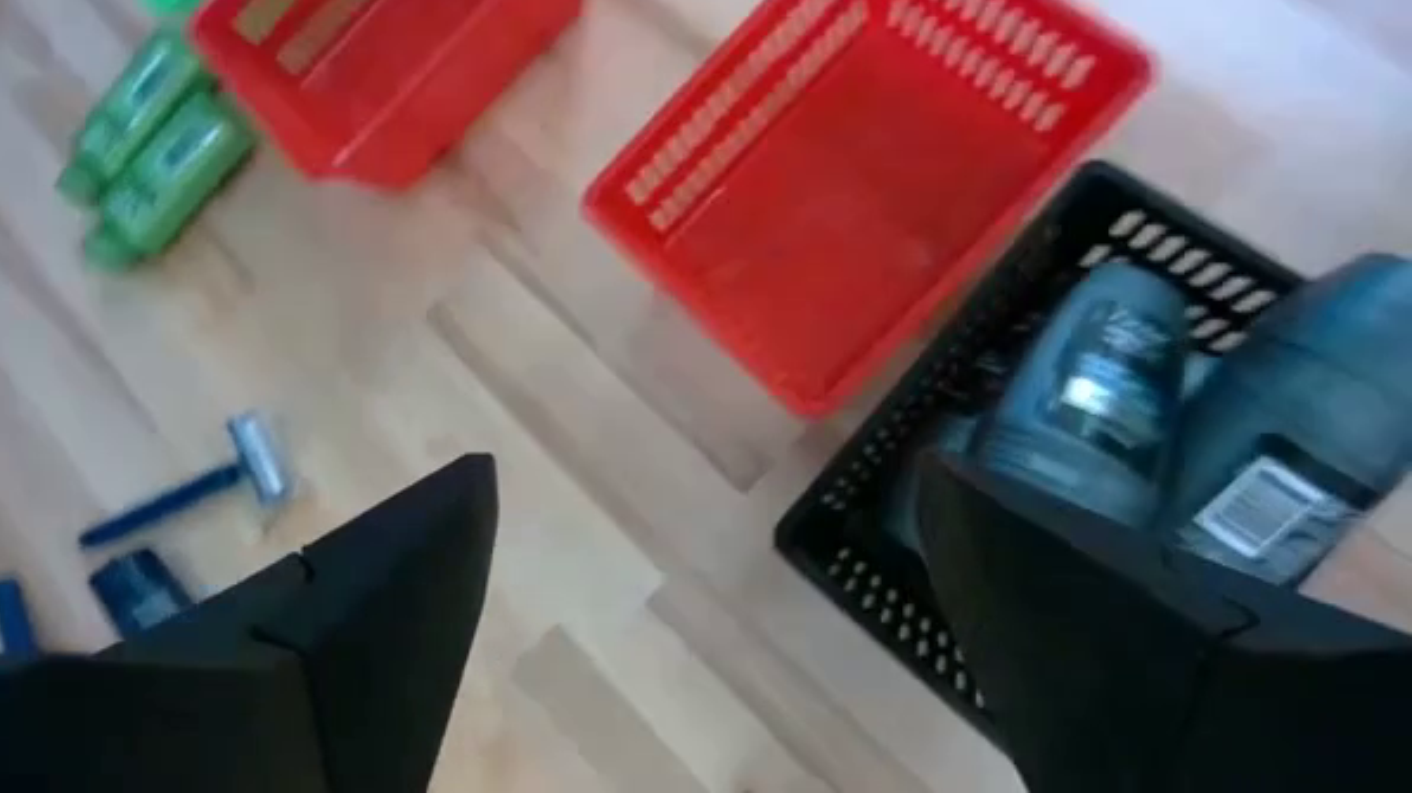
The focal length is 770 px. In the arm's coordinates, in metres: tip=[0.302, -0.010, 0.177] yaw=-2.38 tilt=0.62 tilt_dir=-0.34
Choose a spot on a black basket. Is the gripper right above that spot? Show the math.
Black basket: at (863, 529)
Going straight down, the gripper lands at: (819, 499)
Error right in the image ≈ 0.010 m
Error up in the image ≈ -0.010 m
Image right, in the arm's axes = (cos(yaw), sin(yaw)) = (cos(-2.38), sin(-2.38)) = (-0.724, -0.690)
Image up, in the arm's axes = (-sin(yaw), cos(yaw)) = (0.690, -0.724)
Move = error right · image right + error up · image up = 0.010 · (-0.724, -0.690) + (-0.010) · (0.690, -0.724) = (-0.014, 0.000) m
Goal = tip + move = (0.302, -0.010) + (-0.014, 0.000) = (0.288, -0.010) m
Length of the move = √((-0.014)² + 0.000²) = 0.014 m
Lined up (within 0.02 m)? 0.014 < 0.02, so yes
